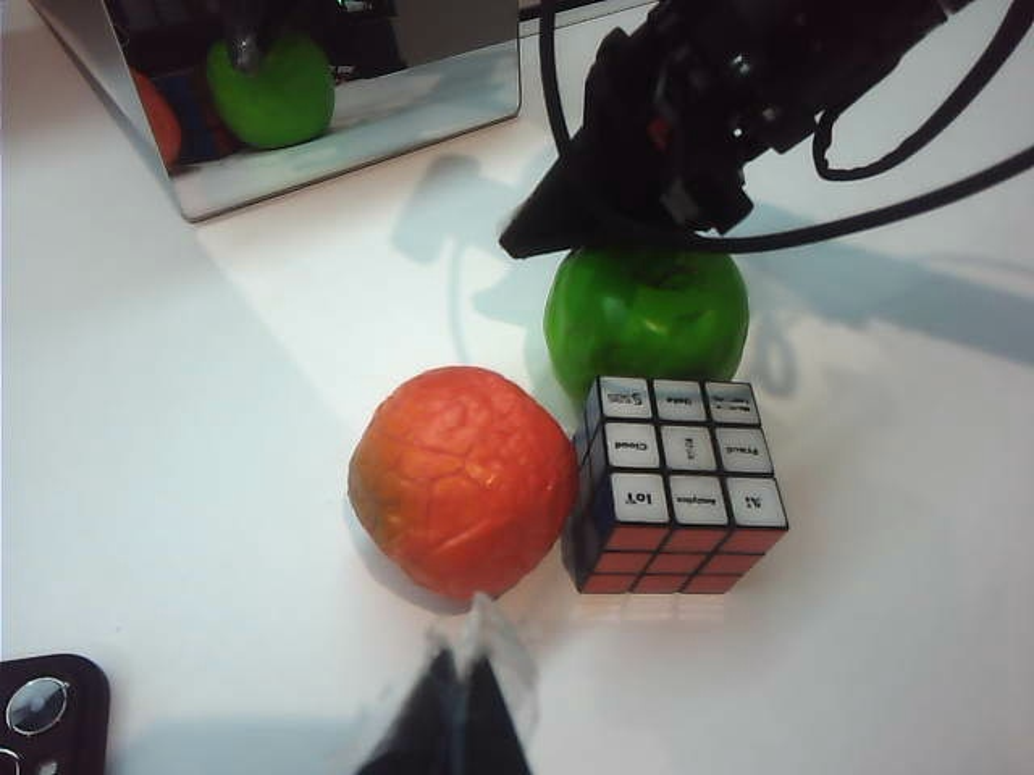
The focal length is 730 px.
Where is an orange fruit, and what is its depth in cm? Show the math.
Position in the image: (461, 469)
Edge pixels: (384, 401), (541, 558)
Span in the image = √((541 - 384)² + (558 - 401)²) = 222 px
Physical span ≈ 6.9 cm
Distance from the camera = focal length × physical span / span in the image = 730 × 6.9 / 222 = 22.7 cm
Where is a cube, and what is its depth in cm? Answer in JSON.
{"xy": [680, 512], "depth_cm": 22.6}
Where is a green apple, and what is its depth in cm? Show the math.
Position in the image: (278, 105)
Edge pixels: (213, 99), (332, 83)
Span in the image = √((332 - 213)² + (99 - 83)²) = 120 px
Physical span ≈ 5.4 cm
Distance from the camera = focal length × physical span / span in the image = 730 × 5.4 / 120 = 32.9 cm
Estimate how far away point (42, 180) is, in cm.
34.1
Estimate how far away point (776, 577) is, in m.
0.282
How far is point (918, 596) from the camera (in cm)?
28.6
